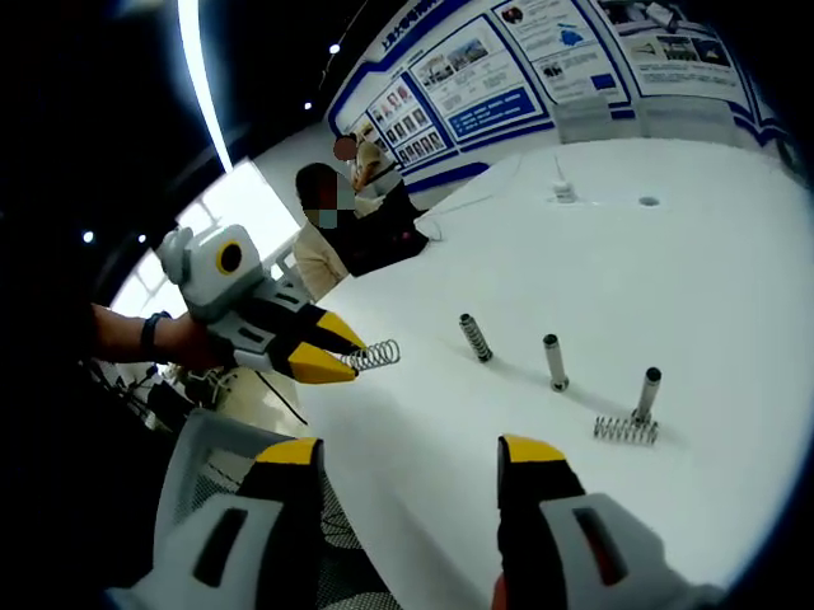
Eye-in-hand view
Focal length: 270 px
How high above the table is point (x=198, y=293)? 21.9 cm
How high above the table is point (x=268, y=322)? 15.6 cm
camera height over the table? 20.2 cm
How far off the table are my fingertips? 9.5 cm
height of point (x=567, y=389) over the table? 0.0 cm
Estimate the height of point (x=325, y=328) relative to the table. 13.0 cm
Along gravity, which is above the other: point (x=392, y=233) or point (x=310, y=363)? point (x=310, y=363)
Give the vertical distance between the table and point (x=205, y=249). 24.1 cm
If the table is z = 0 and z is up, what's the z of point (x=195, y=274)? 23.2 cm
